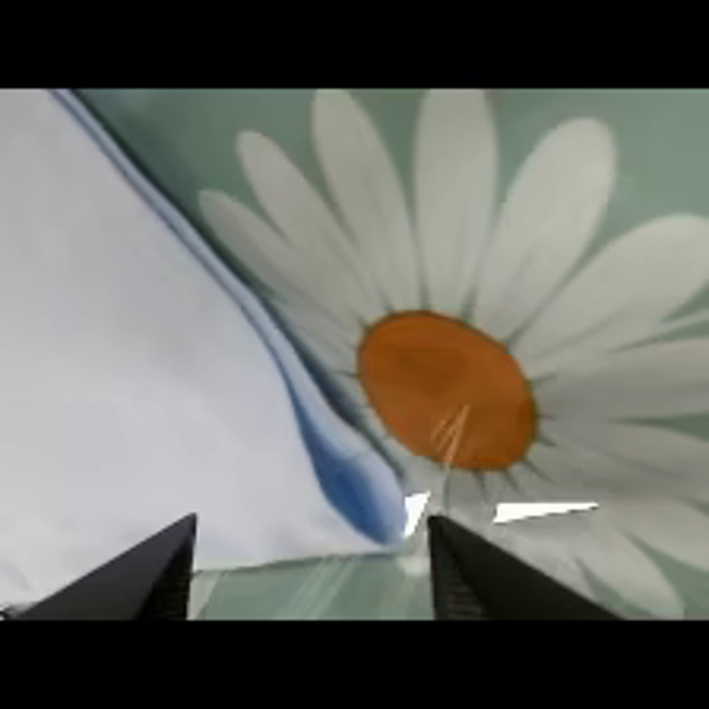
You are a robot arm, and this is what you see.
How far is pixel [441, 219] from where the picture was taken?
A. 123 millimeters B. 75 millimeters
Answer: A
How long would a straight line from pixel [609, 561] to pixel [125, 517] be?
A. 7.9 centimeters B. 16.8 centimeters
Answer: B
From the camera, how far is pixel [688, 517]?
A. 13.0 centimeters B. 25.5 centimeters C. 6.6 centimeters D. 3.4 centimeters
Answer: A
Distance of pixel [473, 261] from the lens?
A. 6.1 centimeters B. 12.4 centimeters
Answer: B
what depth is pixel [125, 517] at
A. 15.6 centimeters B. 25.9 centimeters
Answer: B
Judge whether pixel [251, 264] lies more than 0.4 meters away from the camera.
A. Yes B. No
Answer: B
